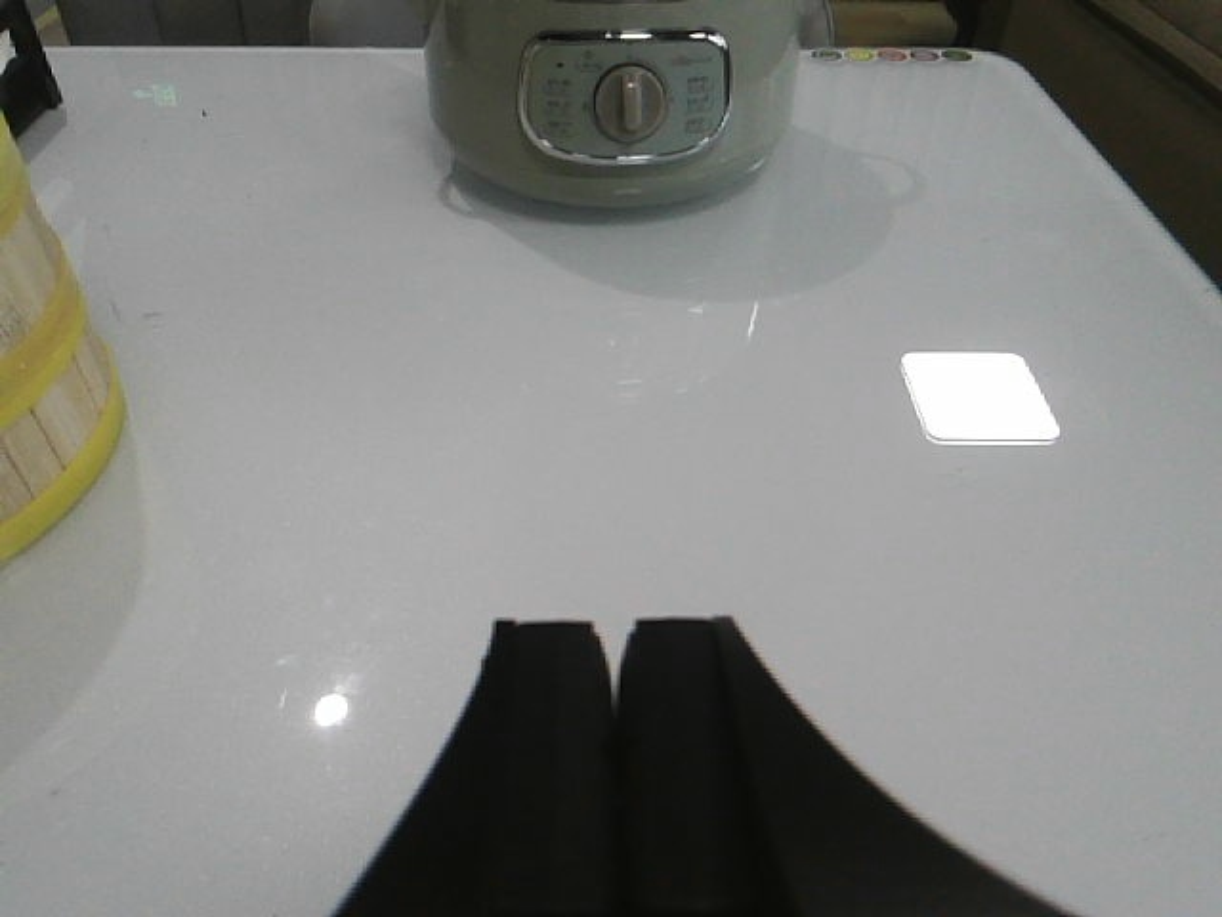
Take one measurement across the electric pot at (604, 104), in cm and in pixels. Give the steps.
Real size ≈ 22.8 cm
Edges: (432, 103), (791, 103)
Apparent size = 791 - 432 = 359 px
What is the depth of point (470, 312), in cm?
52.8
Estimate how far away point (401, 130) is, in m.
0.701
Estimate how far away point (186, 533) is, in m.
0.406
